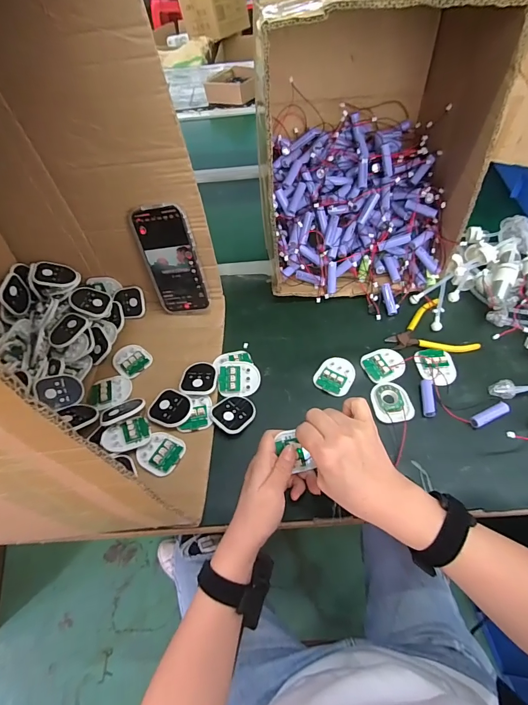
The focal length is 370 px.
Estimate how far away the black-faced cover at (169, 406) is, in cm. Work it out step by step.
Edges: (153, 402), (187, 420)
Actual size across the view ≈ 5.1 cm
Apparent size = √((187 - 153)² + (420 - 402)²) = 38 px
Depth = focal length · actual size / apparent size = 370 · 5.1 / 38 = 49.7 cm
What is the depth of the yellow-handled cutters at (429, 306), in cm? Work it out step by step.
Edges: (385, 342), (478, 342)
Actual size across the view ≈ 13.7 cm
Apparent size = 478 - 385 = 93 px
Depth = focal length · actual size / apparent size = 370 · 13.7 / 93 = 54.5 cm
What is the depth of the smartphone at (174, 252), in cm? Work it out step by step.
Edges: (153, 206), (190, 312)
Actual size across the view ≈ 16.8 cm
Apparent size = √((190 - 153)² + (312 - 206)²) = 112 px
Depth = focal length · actual size / apparent size = 370 · 16.8 / 112 = 55.5 cm
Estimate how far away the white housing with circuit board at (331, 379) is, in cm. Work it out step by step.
Edges: (345, 358), (326, 393)
Actual size across the view ≈ 5.6 cm
Apparent size = √((345 - 326)² + (393 - 358)²) = 40 px
Depth = focal length · actual size / apparent size = 370 · 5.6 / 40 = 51.8 cm
